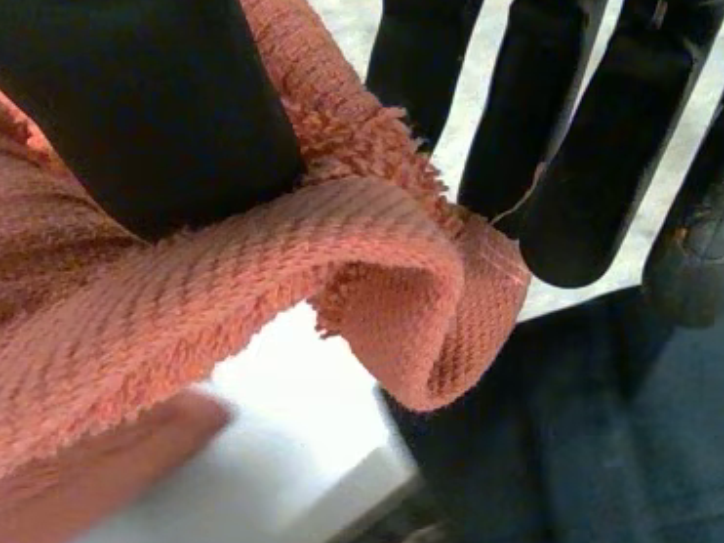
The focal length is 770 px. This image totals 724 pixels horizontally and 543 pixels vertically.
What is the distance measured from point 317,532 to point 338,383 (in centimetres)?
7.9

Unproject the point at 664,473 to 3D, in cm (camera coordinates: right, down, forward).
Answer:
(4.5, 3.0, 11.0)

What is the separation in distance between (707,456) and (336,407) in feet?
0.64

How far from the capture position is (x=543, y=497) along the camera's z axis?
11.6 cm

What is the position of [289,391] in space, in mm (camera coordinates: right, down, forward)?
(-25, 43, 280)

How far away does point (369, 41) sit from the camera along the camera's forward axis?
1.792ft

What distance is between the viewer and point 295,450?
25.7 cm

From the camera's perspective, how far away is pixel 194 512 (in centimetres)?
20.9

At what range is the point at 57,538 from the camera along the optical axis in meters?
0.18

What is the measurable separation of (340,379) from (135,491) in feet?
0.39

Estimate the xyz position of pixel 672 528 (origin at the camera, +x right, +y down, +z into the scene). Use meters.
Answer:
(0.045, 0.038, 0.107)

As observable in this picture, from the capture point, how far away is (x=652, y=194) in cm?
48.9

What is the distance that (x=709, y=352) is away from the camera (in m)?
0.12

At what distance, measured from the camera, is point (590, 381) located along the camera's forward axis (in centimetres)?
11.8

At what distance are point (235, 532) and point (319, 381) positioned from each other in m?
0.09

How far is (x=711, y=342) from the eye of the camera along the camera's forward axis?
0.390ft
